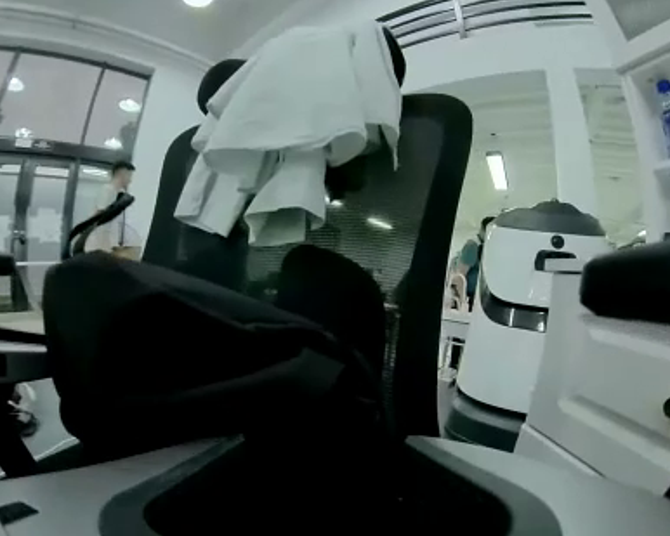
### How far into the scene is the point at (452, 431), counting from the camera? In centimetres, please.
90.5 centimetres

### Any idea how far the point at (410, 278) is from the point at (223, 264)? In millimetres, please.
246 millimetres

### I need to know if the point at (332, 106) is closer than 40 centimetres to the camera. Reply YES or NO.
YES

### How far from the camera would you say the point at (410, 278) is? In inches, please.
11.2 inches

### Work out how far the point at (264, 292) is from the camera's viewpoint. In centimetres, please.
31.9 centimetres

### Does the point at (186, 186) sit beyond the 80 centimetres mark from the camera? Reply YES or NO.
NO

